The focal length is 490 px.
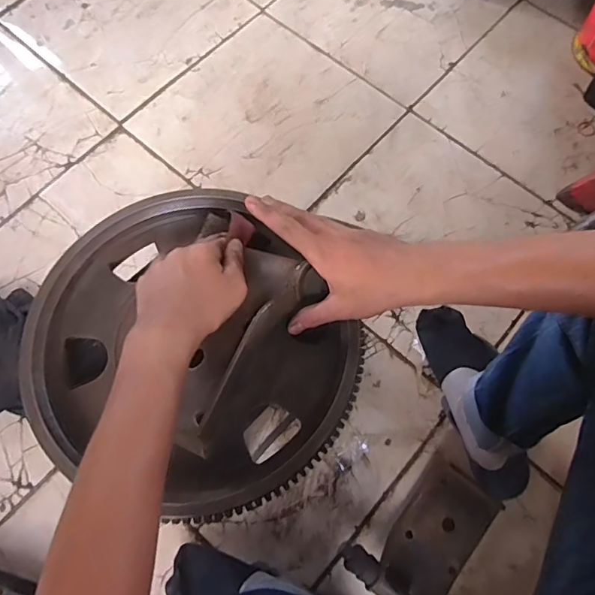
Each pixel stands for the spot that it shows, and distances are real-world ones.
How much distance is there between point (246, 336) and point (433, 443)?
0.462 metres

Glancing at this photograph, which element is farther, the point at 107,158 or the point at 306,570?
the point at 107,158

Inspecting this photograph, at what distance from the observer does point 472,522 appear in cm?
68.7

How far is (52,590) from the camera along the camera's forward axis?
254 mm

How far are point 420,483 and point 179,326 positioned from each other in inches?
20.47

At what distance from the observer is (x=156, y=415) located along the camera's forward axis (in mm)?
320

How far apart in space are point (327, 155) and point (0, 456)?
0.736 m

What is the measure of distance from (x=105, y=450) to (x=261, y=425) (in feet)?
1.617

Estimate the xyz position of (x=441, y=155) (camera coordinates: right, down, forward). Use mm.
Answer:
(280, -275, 926)

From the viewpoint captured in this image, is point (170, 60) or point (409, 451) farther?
point (170, 60)

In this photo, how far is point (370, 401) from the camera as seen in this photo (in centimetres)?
77.5

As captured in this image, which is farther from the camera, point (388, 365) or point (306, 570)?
point (388, 365)

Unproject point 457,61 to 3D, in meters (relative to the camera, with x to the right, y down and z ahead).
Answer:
(0.340, -0.498, 1.003)

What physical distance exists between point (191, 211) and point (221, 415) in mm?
221

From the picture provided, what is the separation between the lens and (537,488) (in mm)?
702

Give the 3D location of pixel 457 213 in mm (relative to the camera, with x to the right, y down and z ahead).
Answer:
(295, -154, 872)

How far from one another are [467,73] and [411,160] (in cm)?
25.3

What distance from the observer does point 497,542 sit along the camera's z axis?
0.683m

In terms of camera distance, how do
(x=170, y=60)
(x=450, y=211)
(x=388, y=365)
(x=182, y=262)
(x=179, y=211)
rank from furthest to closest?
(x=170, y=60) → (x=450, y=211) → (x=388, y=365) → (x=179, y=211) → (x=182, y=262)

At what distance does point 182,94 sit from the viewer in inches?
39.04

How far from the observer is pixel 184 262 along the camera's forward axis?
407 mm

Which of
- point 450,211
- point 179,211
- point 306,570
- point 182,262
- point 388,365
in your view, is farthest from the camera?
point 450,211

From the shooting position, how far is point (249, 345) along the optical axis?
1.356 feet
